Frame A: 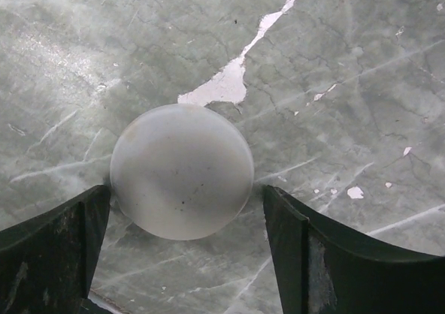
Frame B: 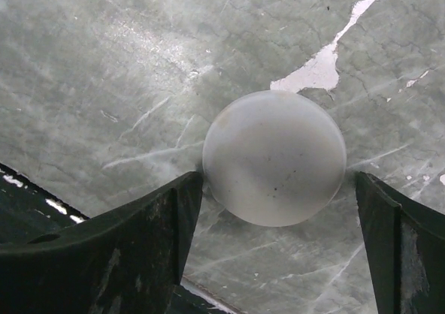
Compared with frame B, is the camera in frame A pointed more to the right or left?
right
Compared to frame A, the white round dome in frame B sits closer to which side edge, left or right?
right
